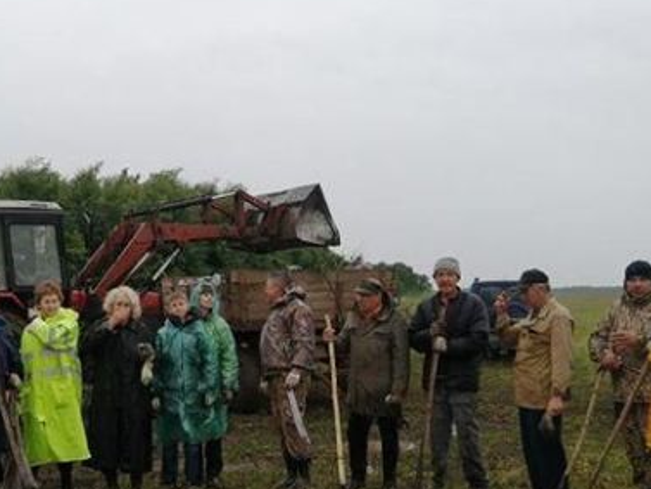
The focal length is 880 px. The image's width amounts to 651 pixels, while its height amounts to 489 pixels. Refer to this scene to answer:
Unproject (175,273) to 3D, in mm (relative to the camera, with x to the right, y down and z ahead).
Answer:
(-2399, 469, 13973)

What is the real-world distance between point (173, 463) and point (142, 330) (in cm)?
116

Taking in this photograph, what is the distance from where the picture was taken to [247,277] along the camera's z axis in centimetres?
1095

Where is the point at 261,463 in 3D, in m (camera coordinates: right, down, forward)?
(-0.59, 2.02, 7.99)

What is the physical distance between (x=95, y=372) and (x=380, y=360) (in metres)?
2.11

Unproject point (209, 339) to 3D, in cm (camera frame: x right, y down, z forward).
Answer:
(-88, 72, 663)

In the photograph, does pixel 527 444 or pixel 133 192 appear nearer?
pixel 527 444

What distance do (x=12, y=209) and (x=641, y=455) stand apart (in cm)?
712

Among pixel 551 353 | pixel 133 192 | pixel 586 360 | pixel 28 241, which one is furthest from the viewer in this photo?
pixel 133 192

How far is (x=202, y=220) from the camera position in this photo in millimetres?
12398

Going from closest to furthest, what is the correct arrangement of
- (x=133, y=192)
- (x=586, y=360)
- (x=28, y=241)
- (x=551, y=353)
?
1. (x=551, y=353)
2. (x=28, y=241)
3. (x=586, y=360)
4. (x=133, y=192)

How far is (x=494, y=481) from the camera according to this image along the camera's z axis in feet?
24.1

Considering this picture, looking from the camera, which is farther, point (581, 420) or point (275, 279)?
point (581, 420)

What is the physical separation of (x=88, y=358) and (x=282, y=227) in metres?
5.55

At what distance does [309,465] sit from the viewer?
7053mm

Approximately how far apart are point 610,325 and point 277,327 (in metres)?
2.47

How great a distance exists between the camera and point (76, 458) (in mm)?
6224

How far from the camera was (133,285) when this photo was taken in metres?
12.1

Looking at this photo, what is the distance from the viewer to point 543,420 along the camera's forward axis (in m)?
5.96

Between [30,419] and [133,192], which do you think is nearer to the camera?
[30,419]

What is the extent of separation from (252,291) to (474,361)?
16.2 ft

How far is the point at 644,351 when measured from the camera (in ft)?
19.4

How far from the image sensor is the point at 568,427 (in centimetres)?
1006
